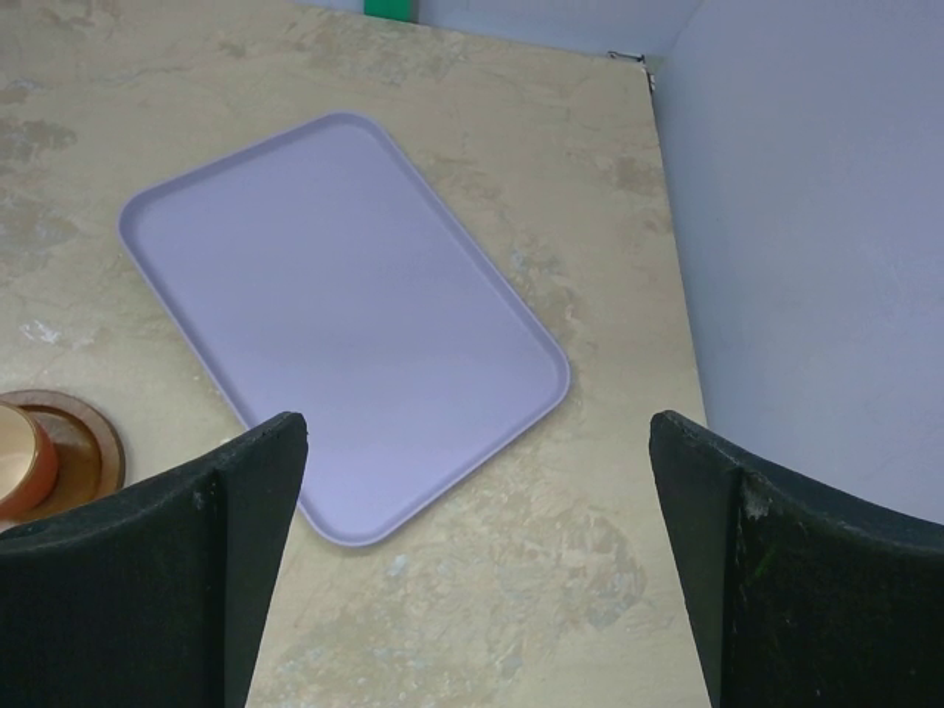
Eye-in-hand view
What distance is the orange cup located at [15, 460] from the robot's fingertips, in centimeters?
29.0 cm.
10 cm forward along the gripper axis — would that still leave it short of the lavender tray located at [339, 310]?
Yep.
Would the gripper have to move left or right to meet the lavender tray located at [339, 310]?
Left.
